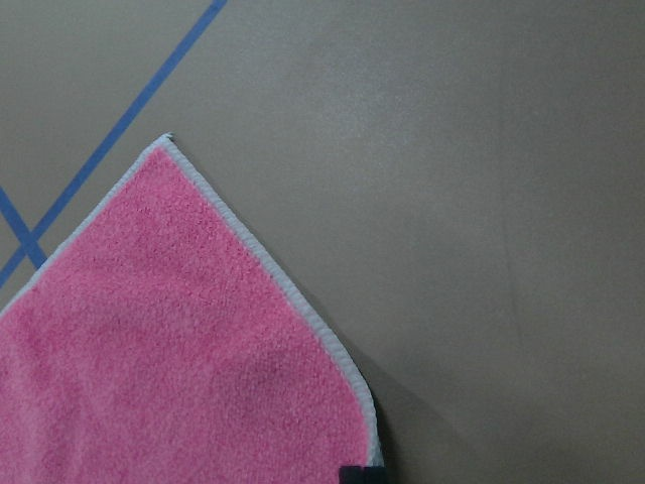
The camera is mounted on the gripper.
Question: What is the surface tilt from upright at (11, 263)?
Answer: 90 deg.

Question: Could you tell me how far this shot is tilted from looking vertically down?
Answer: 27 deg.

